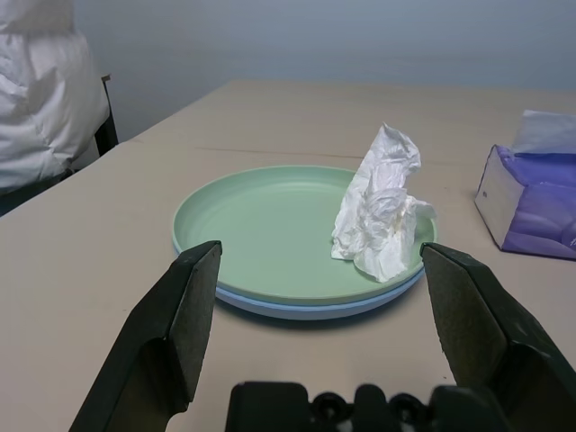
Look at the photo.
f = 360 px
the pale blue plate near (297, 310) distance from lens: 19.6cm
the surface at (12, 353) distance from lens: 19.5cm
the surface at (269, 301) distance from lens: 19.8cm
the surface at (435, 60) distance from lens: 100.0cm
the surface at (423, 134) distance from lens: 57.8cm
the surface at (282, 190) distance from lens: 35.7cm
